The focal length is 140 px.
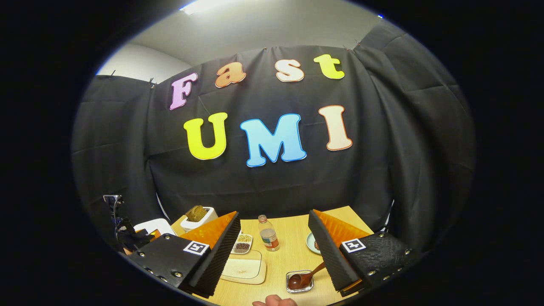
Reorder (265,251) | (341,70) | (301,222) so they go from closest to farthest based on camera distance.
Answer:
(265,251) → (301,222) → (341,70)

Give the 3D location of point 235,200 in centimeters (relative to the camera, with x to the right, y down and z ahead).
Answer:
(-24.4, 32.5, 80.8)

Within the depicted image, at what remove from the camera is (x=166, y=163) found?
2.540ft

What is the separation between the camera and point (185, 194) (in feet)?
2.621

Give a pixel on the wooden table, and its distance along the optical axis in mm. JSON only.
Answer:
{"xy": [289, 255], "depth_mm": 409}

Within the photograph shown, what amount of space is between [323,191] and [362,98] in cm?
75.4

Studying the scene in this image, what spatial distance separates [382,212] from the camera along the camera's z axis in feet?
2.039

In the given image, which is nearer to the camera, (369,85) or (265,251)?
(265,251)

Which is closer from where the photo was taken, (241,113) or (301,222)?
(301,222)

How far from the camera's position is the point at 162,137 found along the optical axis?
748 mm

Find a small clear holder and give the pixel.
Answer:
[299,290]

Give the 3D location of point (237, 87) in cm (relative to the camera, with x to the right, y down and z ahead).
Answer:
(-24.4, -51.5, 78.9)

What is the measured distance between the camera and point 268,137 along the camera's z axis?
78.4cm

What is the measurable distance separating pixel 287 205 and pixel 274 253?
0.397 m

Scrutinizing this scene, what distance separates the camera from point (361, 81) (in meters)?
0.687

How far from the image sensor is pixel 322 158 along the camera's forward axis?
2.533 feet

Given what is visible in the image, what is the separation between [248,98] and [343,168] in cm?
77.7

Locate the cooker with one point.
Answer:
(156, 225)

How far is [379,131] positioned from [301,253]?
88.2cm

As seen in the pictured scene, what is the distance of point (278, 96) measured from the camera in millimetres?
782
